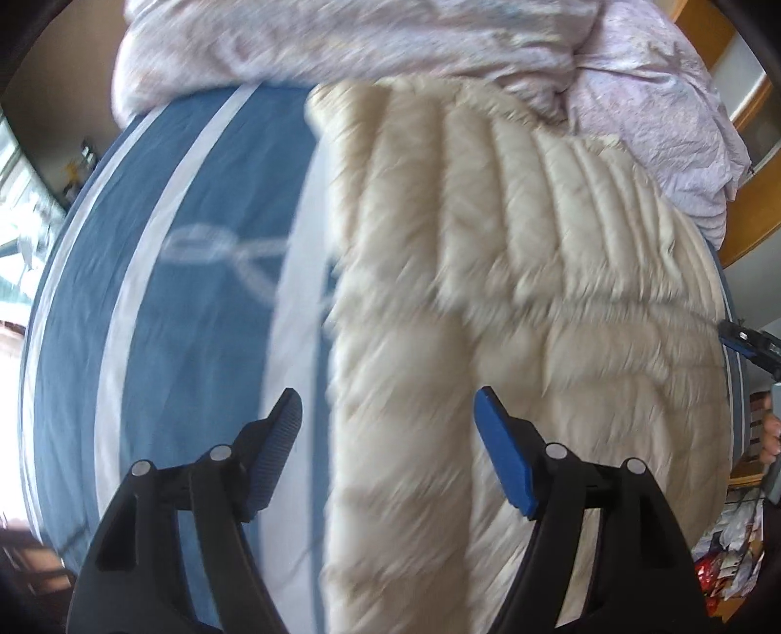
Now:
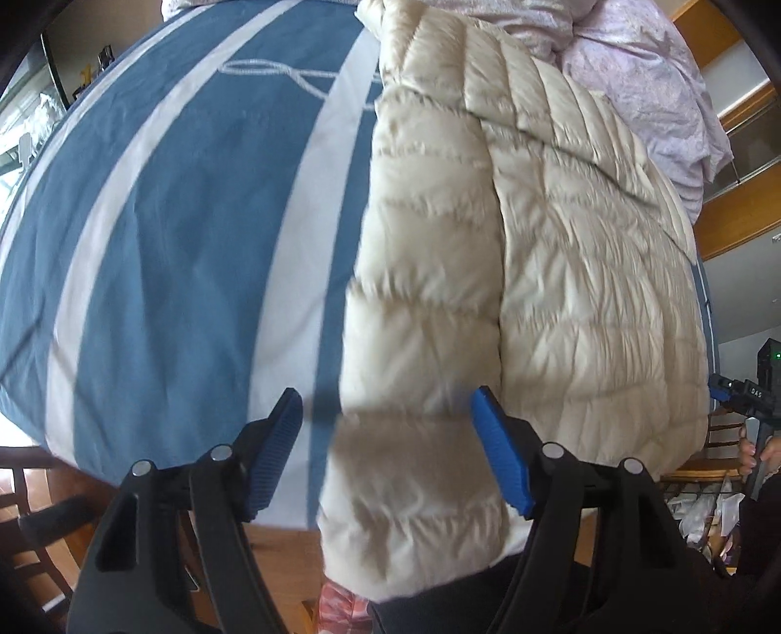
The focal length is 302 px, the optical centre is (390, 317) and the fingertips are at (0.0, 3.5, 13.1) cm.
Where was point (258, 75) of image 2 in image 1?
[200, 265]
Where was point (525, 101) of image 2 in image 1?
[529, 240]
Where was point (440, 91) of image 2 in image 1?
[404, 290]
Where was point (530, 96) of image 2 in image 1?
[534, 227]
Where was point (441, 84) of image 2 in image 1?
[407, 275]
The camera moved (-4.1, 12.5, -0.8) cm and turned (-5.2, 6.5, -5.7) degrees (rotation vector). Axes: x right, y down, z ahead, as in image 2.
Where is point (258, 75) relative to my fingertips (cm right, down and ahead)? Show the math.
Match in image 1: (200, 265)
Lens distortion: too large to triangulate
Estimated depth ≈ 14.6 cm
Right of the camera ≈ -9.3 cm
Down from the camera ≈ -17.1 cm
Offset = (right, down, depth) − fingertips = (-9.3, -17.1, 14.6) − (0.0, 3.5, 13.1) = (-9.3, -20.6, 1.5) cm
Would the fingertips close on that exact spot? no
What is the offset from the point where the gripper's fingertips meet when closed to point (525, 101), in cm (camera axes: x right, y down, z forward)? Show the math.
Match in image 1: (529, 240)
Lens distortion: too large to triangulate
Estimated depth ≈ 18.0 cm
Right of the camera ≈ 11.0 cm
Down from the camera ≈ -17.7 cm
Offset = (right, down, depth) − fingertips = (11.0, -17.7, 18.0) − (0.0, 3.5, 13.1) = (11.0, -21.2, 4.9) cm
Would the fingertips close on that exact spot? no
